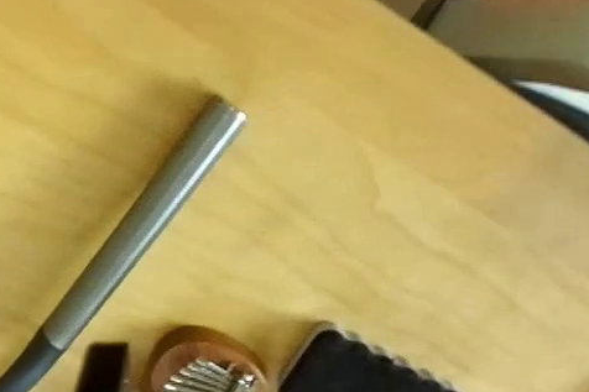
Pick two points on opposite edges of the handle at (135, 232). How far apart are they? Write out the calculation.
Actual span ≈ 16.3 cm
Edges: (51, 344), (231, 107)
Apparent span = √((231 - 51)² + (344 - 107)²) = 298 px
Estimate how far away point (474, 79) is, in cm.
46.7
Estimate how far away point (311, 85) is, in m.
0.46
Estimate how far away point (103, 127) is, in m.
0.46
